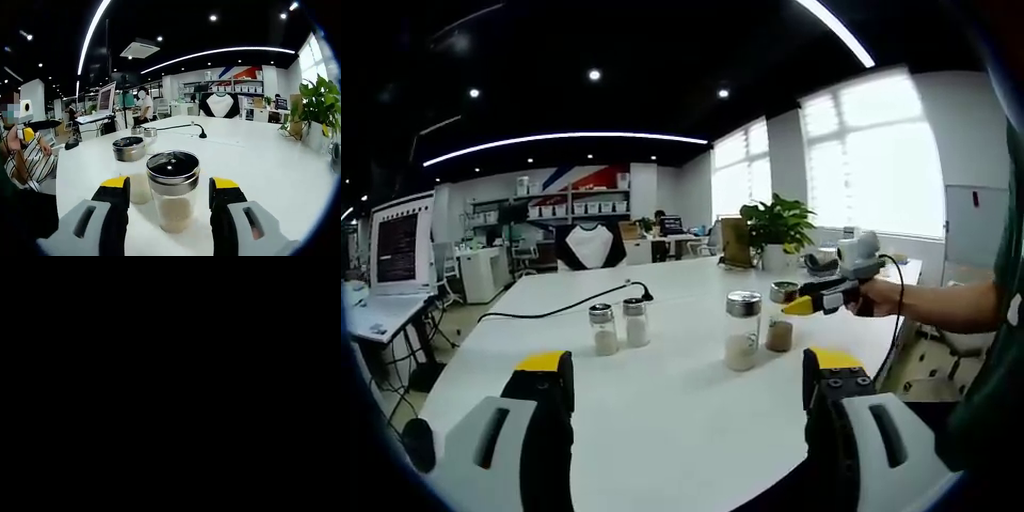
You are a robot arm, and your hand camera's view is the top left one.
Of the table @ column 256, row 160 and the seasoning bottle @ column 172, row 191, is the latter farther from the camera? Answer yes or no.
no
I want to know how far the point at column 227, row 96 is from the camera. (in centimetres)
113.1 centimetres
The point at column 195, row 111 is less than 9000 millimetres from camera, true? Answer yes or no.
yes
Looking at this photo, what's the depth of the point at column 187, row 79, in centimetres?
564.5 centimetres
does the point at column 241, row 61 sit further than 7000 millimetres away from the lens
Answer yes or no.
no
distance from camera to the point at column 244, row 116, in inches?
84.4 inches
